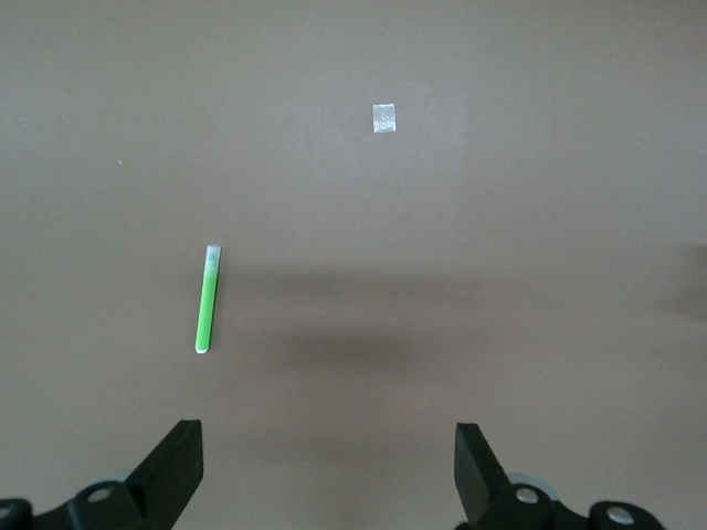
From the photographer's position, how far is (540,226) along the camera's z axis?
489 mm

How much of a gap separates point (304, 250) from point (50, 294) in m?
0.32

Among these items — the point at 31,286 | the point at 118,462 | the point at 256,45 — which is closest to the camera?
the point at 256,45

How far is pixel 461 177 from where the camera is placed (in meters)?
0.48

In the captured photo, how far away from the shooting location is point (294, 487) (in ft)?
1.82

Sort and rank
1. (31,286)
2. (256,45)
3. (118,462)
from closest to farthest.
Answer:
(256,45), (31,286), (118,462)

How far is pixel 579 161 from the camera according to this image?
47.6 cm

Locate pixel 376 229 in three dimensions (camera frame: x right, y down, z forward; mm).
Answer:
(22, -47, 494)

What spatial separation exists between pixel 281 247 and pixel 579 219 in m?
0.34

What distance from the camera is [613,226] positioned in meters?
0.49

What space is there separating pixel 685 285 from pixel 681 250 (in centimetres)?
4.3

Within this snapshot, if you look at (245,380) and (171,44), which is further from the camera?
(245,380)

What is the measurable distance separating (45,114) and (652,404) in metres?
0.80

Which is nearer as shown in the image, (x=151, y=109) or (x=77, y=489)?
(x=151, y=109)

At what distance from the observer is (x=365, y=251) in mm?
499

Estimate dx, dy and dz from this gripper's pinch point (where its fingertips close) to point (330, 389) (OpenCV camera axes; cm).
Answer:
(-2.2, 8.6, 36.6)

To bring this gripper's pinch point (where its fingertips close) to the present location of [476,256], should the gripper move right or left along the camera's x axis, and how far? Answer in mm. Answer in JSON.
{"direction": "right", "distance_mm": 149}

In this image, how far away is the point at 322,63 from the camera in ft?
1.52

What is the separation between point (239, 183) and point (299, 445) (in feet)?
1.09

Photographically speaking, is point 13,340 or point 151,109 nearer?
point 151,109

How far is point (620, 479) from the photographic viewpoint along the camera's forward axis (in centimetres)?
54.1

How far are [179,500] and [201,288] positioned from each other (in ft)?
1.33

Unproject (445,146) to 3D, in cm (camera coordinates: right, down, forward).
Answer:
(9.9, -13.8, 47.6)

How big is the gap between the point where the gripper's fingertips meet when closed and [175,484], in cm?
5.7

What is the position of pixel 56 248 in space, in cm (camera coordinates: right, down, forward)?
(-35.8, -2.5, 50.6)

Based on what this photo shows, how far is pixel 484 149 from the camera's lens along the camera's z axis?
47.6 centimetres

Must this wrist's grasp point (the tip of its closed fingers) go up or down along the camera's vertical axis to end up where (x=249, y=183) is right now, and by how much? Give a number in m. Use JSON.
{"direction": "up", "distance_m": 0.160}
